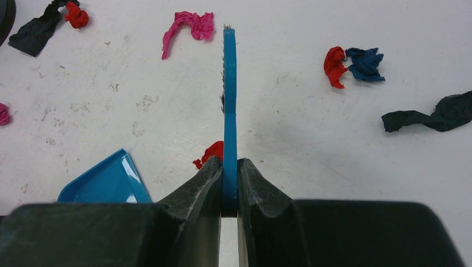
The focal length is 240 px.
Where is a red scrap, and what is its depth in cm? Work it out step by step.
Position in the image: (335, 69)
Opposite edges: (325, 70), (343, 66)
Size in pixels = sqrt((343 - 325)^2 + (70 - 66)^2) = 18 px
True size: about 2.5 cm
Distance from the camera = focal length * true size / size in pixels = 240 * 2.5 / 18 = 33.3 cm
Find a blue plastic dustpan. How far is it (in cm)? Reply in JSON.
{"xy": [110, 183], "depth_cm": 34.9}
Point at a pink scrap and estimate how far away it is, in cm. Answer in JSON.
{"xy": [200, 23], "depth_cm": 40.3}
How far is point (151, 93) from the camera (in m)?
0.386
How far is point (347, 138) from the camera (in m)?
0.317
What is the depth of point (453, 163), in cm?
28.8
